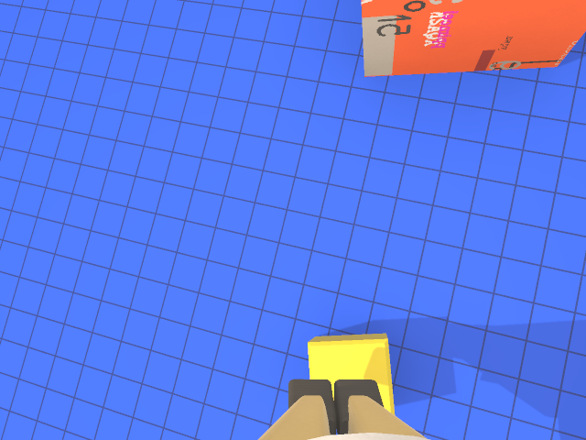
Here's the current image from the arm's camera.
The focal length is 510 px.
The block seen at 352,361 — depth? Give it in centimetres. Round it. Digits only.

15

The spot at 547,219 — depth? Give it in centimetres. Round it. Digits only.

16

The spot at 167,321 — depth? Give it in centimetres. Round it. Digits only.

18

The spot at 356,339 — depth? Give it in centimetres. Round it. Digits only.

15

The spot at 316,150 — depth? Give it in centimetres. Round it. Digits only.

18

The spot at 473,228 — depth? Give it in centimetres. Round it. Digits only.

17

